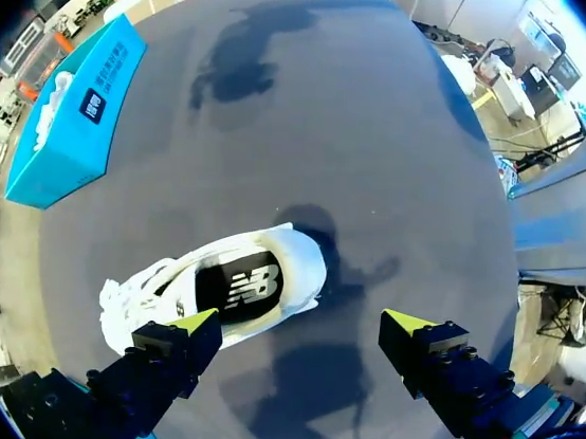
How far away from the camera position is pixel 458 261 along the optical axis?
224 mm

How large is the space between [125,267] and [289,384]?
0.866 ft

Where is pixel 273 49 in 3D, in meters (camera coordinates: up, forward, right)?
(0.290, 0.298, -0.036)

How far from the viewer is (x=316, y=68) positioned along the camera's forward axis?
28.4cm

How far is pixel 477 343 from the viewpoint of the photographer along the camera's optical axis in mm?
199

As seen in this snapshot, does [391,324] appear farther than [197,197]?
No

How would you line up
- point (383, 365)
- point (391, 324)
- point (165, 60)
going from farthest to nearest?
1. point (165, 60)
2. point (383, 365)
3. point (391, 324)

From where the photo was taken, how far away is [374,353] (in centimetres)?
21.1

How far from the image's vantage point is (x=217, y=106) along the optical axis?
0.913 ft

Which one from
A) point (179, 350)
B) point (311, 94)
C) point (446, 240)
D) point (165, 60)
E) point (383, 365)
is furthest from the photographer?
point (165, 60)

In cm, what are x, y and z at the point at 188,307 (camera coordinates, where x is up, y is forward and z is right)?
(-5.8, 13.0, -7.0)

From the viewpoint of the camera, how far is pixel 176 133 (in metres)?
0.27

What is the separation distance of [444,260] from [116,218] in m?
0.45

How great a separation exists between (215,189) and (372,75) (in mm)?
287

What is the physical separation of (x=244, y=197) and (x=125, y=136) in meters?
0.26

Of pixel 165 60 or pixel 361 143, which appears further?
pixel 165 60

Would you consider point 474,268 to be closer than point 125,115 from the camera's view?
Yes

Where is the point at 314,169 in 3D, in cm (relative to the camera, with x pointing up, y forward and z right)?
(5.8, 25.3, 2.5)

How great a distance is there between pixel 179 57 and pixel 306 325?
505 millimetres

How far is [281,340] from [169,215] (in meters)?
0.20

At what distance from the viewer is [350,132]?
0.26m

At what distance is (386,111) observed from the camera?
0.871ft

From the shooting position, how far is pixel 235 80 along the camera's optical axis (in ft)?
0.94
